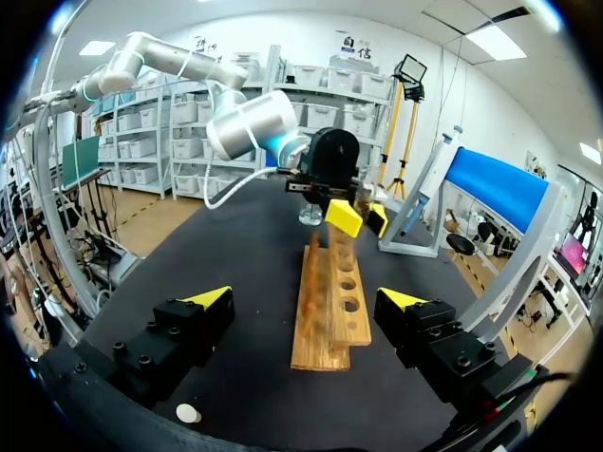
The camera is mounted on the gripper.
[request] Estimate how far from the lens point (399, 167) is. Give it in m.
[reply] about 2.21 m
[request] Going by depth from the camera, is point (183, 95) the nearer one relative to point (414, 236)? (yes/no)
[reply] no
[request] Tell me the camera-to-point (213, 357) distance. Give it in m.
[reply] about 0.18 m
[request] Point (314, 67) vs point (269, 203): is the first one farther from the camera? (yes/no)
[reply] yes
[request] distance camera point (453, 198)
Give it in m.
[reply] about 2.08 m
